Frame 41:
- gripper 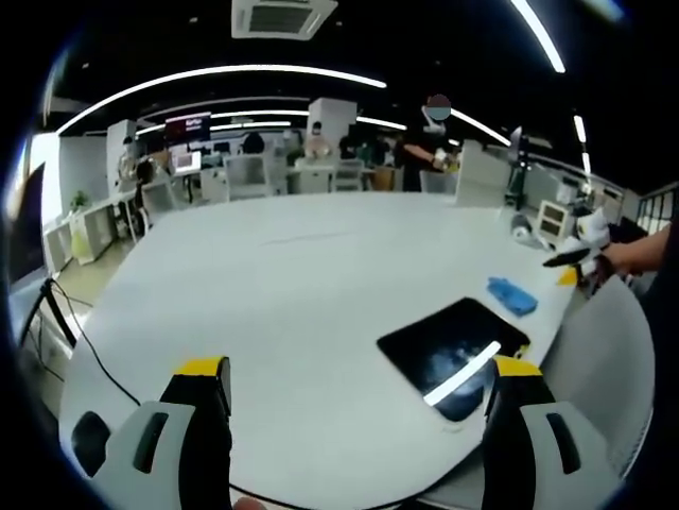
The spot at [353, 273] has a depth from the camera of 453 mm.
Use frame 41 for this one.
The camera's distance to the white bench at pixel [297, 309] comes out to 343 mm.
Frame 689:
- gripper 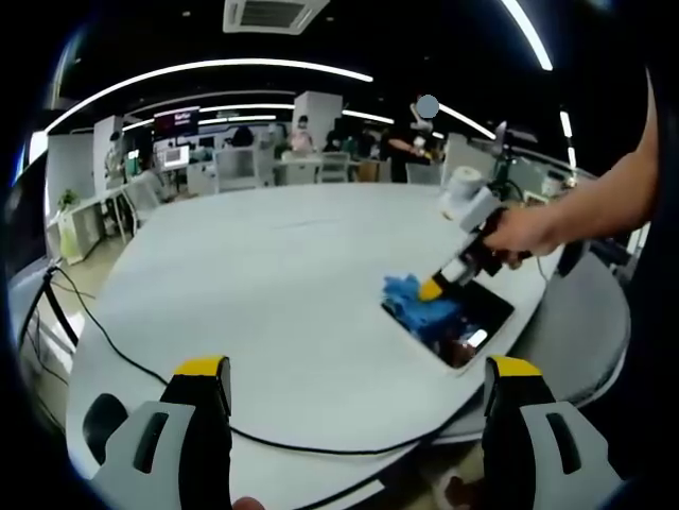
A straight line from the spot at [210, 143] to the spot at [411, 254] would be 2949 mm long.
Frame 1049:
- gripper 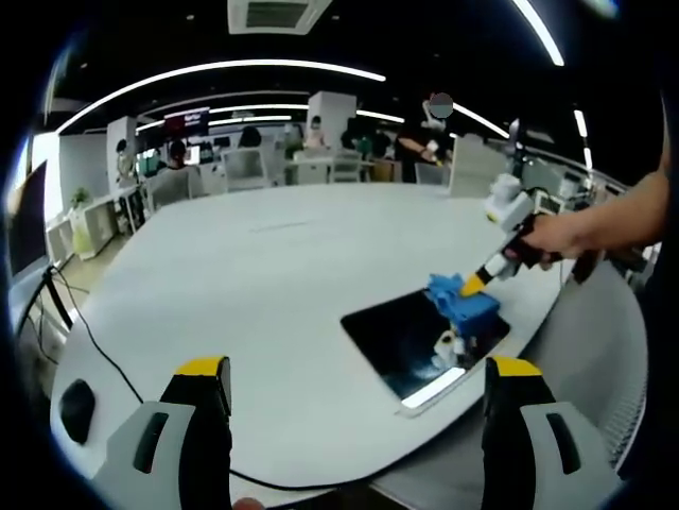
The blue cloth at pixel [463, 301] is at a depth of 307 mm.
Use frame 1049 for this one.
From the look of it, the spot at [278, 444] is 144 mm from the camera.
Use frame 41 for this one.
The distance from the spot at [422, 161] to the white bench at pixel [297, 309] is 1651 mm.
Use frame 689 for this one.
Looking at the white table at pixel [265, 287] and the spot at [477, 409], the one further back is the white table at pixel [265, 287].
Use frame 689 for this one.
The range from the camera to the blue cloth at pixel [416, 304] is 319 mm.
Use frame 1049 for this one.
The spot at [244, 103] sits 2438 mm from the camera.
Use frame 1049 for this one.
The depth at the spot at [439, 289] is 341 mm.
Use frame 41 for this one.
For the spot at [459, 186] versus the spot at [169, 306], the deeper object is the spot at [459, 186].
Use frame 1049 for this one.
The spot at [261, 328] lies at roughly 273 mm from the camera.
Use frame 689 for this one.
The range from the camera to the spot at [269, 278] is 386 mm.
